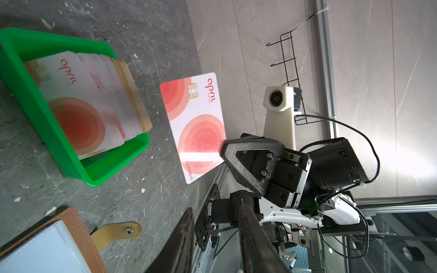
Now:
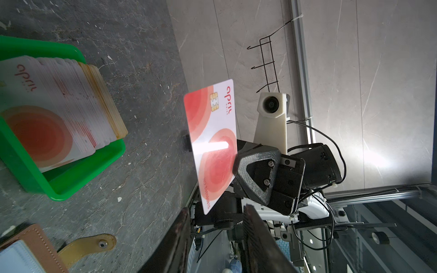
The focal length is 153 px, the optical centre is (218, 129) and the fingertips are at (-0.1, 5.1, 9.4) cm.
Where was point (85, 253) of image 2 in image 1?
[113, 238]
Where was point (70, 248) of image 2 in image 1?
[101, 232]
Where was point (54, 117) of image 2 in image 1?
[90, 108]
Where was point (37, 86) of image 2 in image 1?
[76, 79]
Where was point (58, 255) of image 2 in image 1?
[91, 238]
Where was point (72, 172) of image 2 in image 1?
[104, 160]
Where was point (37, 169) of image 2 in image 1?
[75, 155]
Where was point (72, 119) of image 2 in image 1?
[105, 111]
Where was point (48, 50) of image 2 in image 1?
[86, 47]
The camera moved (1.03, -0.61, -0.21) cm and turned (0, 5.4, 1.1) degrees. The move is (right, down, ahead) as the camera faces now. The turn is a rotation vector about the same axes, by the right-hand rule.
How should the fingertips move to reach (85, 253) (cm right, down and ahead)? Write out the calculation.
Same point in image 1: (113, 238)
Lens distortion: small
With the camera's turn undone = (113, 238) rotated by (0, -5.4, -1.1) degrees = (93, 248)
Parallax in x = 93 - 85 = 8 px, too small to triangulate
Depth ≈ 16.8 cm
Right of the camera ≈ -14.6 cm
Down from the camera ≈ 12.8 cm
Offset = (right, down, depth) - fingertips = (-14.6, 12.8, 16.8) - (-0.1, 5.1, 9.4) = (-14.5, 7.7, 7.4) cm
Would closing now pinch that exact spot? no
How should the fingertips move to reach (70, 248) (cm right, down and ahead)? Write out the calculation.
Same point in image 1: (101, 232)
Lens distortion: small
With the camera's turn undone = (101, 232) rotated by (0, -5.4, -1.1) degrees = (79, 243)
Parallax in x = 79 - 70 = 9 px, too small to triangulate
Depth ≈ 16.4 cm
Right of the camera ≈ -15.8 cm
Down from the camera ≈ 12.0 cm
Offset = (right, down, depth) - fingertips = (-15.8, 12.0, 16.4) - (-0.1, 5.1, 9.4) = (-15.7, 6.9, 7.0) cm
Would closing now pinch that exact spot? no
